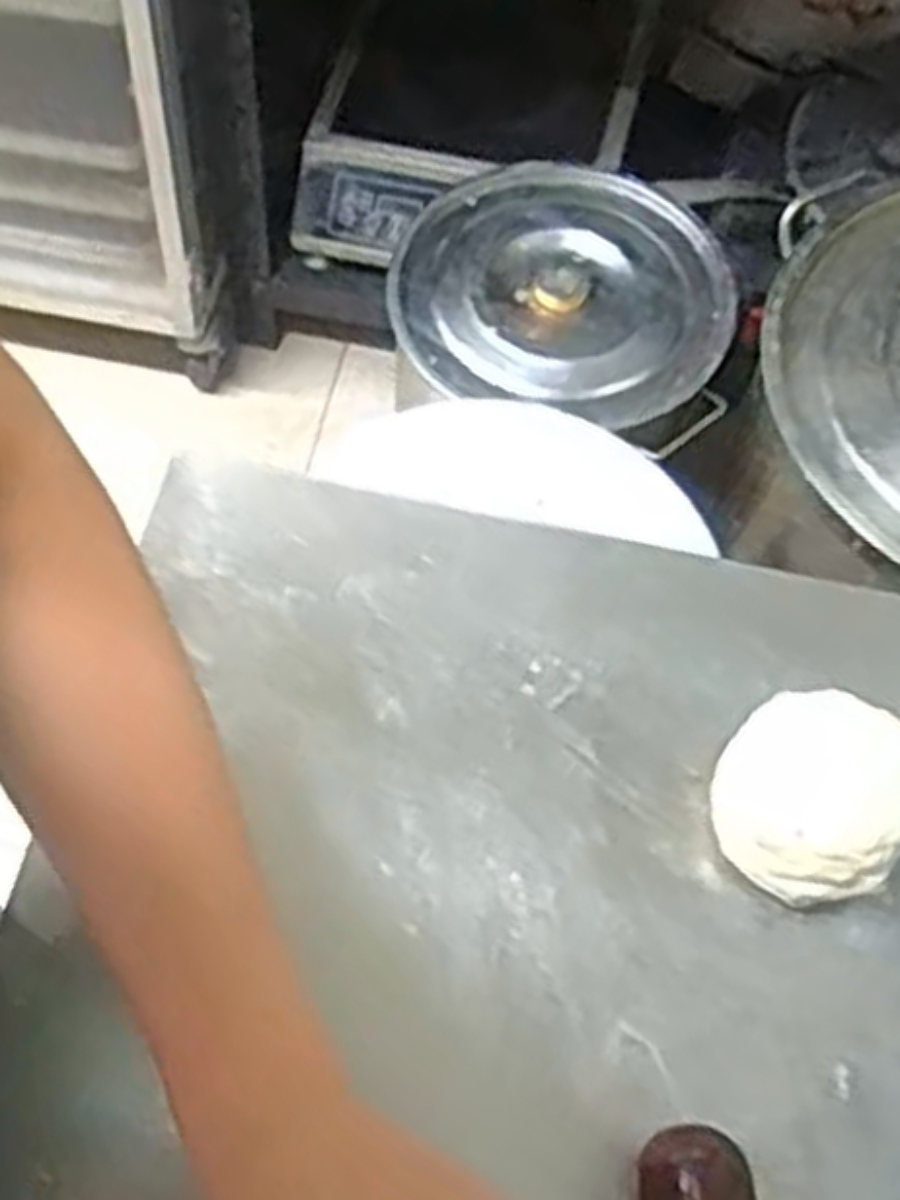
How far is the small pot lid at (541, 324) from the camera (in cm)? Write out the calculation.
Edge pixels: (384, 305), (739, 305)
True span ≈ 33.8 cm
Span in the image = 739 - 384 = 355 px
Focal length ≈ 1350 px
Depth = focal length · true span / span in the image = 1350 · 33.8 / 355 = 128.5 cm
